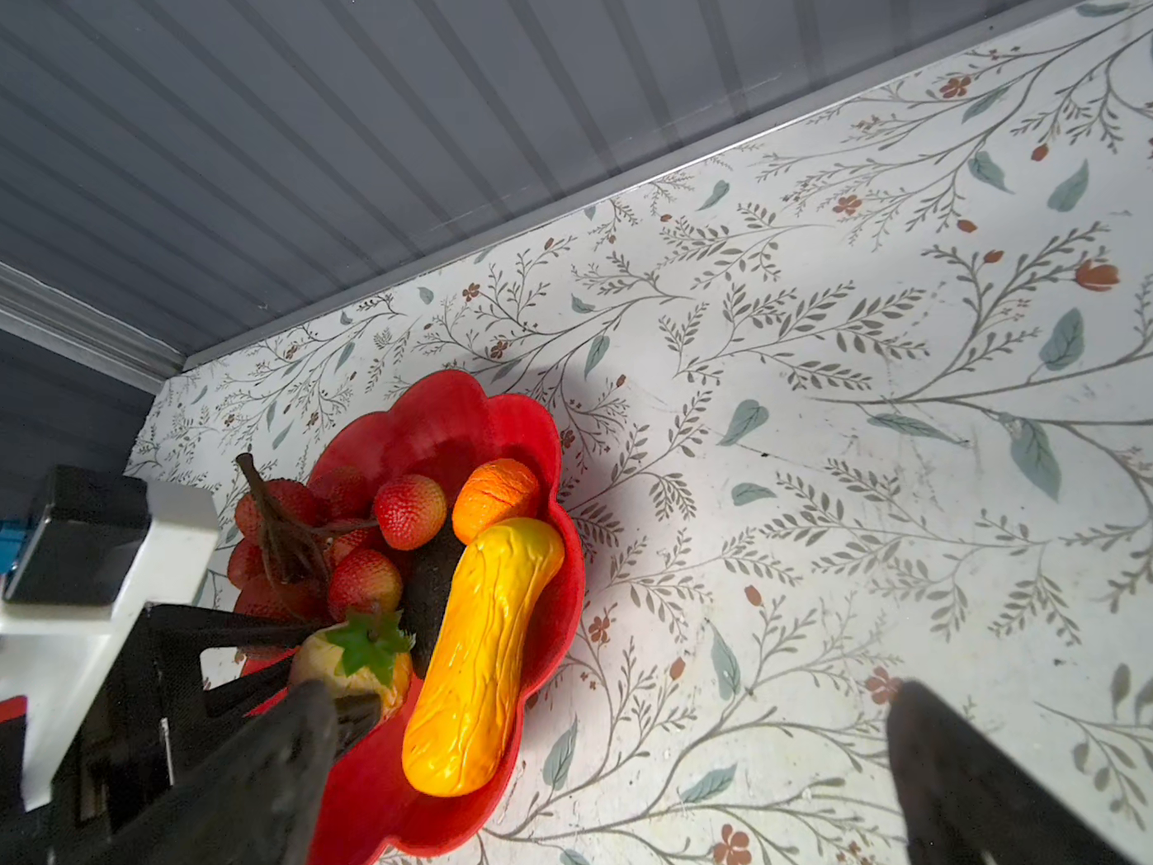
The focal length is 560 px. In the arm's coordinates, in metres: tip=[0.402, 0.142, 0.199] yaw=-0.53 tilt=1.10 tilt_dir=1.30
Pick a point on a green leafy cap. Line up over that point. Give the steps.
Green leafy cap: at (374, 644)
Spot straight below the gripper: (806, 746)
Offset right in the image ≈ -0.176 m
Offset up in the image ≈ 0.041 m
Image right, in the arm's axes = (cos(yaw), sin(yaw)) = (cos(-0.53), sin(-0.53)) = (0.863, -0.506)
Image up, in the arm's axes = (-sin(yaw), cos(yaw)) = (0.506, 0.863)
Move = offset right * image right + offset up * image up = -0.176 * (0.863, -0.506) + 0.041 * (0.506, 0.863) = (-0.131, 0.124) m
Target = tip + move = (0.402, 0.142) + (-0.131, 0.124) = (0.271, 0.266) m
Distance to move = sqrt((-0.131)^2 + 0.124^2) = 0.180 m
Lined up before the move (within 0.02 m)? 0.180 >= 0.02, so no
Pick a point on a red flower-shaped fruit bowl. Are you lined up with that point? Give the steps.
Red flower-shaped fruit bowl: at (449, 420)
Spot straight below the gripper: (806, 746)
Offset right in the image ≈ -0.194 m
Offset up in the image ≈ 0.182 m
Image right, in the arm's axes = (cos(yaw), sin(yaw)) = (cos(-0.53), sin(-0.53)) = (0.863, -0.506)
Image up, in the arm's axes = (-sin(yaw), cos(yaw)) = (0.506, 0.863)
Move = offset right * image right + offset up * image up = -0.194 * (0.863, -0.506) + 0.182 * (0.506, 0.863) = (-0.075, 0.255) m
Target = tip + move = (0.402, 0.142) + (-0.075, 0.255) = (0.327, 0.397) m
Distance to move = sqrt((-0.075)^2 + 0.255^2) = 0.266 m
Lined up (within 0.02 m)? 0.266 >= 0.02, so no
